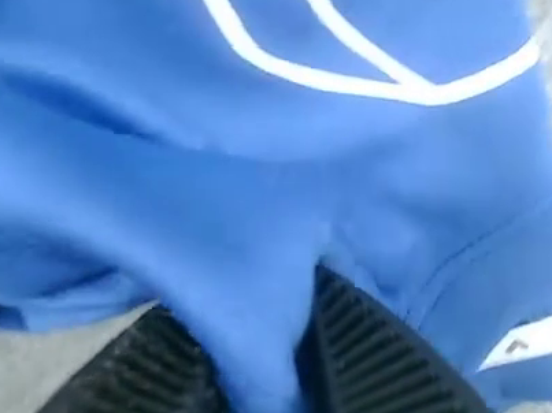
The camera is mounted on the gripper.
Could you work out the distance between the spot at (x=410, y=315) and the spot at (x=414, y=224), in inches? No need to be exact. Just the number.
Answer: 1
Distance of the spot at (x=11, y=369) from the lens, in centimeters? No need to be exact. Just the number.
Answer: 17
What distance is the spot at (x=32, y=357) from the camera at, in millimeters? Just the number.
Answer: 167
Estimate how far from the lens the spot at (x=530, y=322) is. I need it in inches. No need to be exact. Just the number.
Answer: 7
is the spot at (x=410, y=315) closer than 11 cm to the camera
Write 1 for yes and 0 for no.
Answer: 0
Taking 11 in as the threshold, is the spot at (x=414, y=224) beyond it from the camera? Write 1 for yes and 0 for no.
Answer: 0
